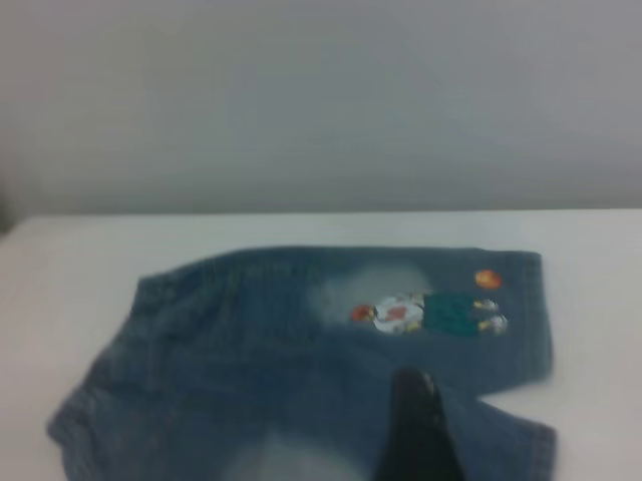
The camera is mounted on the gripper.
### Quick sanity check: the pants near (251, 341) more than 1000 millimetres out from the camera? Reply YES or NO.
NO

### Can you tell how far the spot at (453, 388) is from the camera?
592 millimetres

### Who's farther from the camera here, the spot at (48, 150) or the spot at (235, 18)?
The spot at (48, 150)

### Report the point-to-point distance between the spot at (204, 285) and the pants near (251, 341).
128 millimetres

